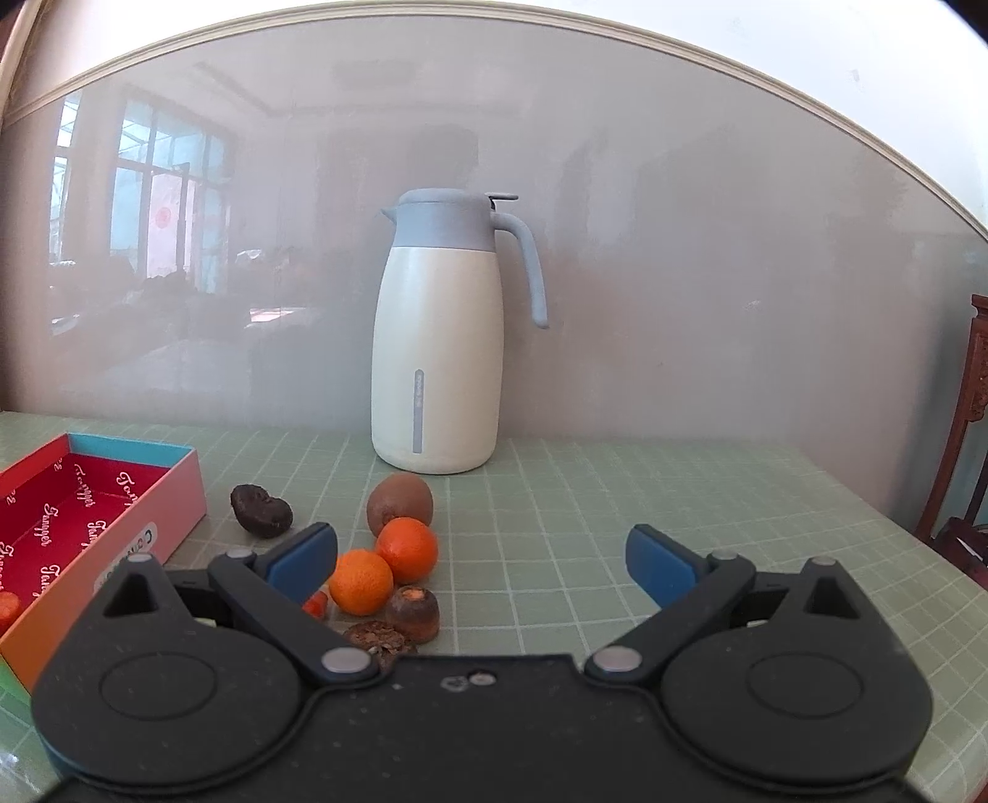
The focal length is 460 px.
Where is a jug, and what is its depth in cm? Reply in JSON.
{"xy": [440, 346], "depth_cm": 39.2}
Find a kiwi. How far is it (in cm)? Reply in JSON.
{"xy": [400, 505], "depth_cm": 30.0}
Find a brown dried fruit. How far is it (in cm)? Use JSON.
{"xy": [378, 640], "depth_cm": 19.6}
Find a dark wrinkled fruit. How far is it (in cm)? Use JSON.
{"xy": [261, 508], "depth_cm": 29.9}
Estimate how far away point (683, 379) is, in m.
0.55
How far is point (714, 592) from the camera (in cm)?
7.2
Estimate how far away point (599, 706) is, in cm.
4.7
